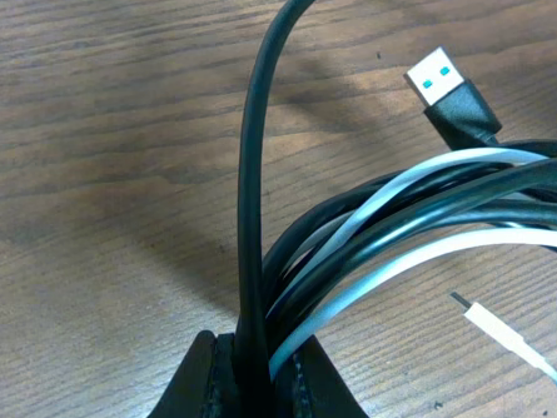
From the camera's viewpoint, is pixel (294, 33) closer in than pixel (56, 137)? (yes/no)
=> No
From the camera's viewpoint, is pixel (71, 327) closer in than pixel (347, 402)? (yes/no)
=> No
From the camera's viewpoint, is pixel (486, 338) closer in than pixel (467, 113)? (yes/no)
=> No
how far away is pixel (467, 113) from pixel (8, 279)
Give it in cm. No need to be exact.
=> 20 centimetres
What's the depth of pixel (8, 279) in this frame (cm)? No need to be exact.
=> 18 centimetres
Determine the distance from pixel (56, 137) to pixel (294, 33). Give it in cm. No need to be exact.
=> 14 centimetres
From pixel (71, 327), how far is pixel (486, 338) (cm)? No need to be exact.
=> 22 centimetres
